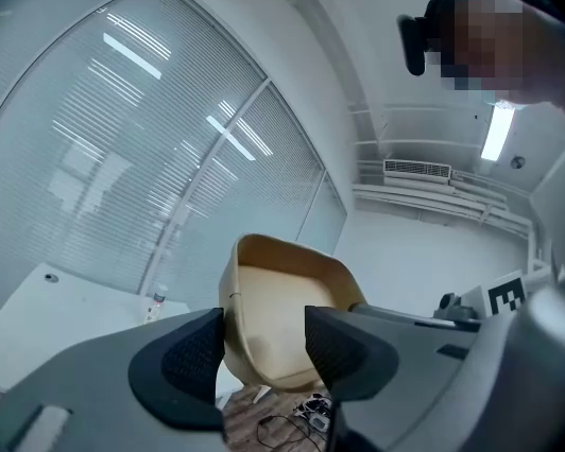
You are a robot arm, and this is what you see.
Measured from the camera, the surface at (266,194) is 114.5 centimeters away.
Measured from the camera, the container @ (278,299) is 13.4 centimeters away.
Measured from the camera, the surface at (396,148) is 207.7 centimeters away.
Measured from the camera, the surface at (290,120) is 119.4 centimeters away.
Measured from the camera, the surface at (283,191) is 127.8 centimeters away.
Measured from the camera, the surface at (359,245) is 230.2 centimeters away.
